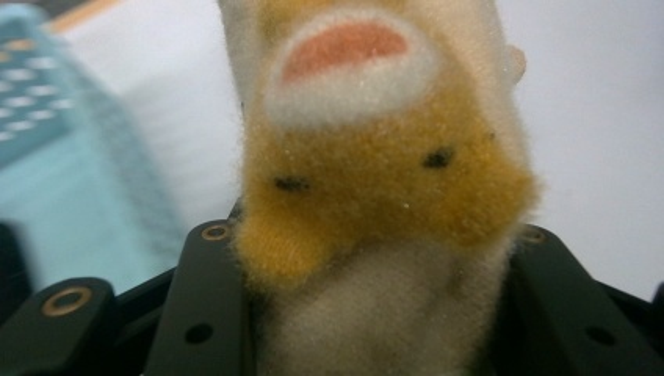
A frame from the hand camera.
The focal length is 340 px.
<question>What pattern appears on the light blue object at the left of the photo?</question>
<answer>It has rows of small holes through which a lighter colour is visible.</answer>
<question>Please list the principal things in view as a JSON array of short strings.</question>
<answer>["fuzzy orange-and-cream toy", "black gripper", "light blue plastic container", "white surface"]</answer>
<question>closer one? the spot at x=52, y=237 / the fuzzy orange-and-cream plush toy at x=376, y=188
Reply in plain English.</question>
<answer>Out of the spot at x=52, y=237 and the fuzzy orange-and-cream plush toy at x=376, y=188, closest to the camera is the fuzzy orange-and-cream plush toy at x=376, y=188.</answer>
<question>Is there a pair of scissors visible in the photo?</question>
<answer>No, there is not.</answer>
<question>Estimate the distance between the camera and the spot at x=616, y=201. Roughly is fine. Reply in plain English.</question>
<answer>The estimated depth of the spot at x=616, y=201 from the camera is 8 inches.</answer>
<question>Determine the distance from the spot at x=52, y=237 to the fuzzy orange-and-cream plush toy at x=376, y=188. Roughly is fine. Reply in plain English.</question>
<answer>A string stretched from the spot at x=52, y=237 to the fuzzy orange-and-cream plush toy at x=376, y=188 would measure 10 inches.</answer>
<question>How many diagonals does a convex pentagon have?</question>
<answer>A convex pentagon has five diagonals.</answer>
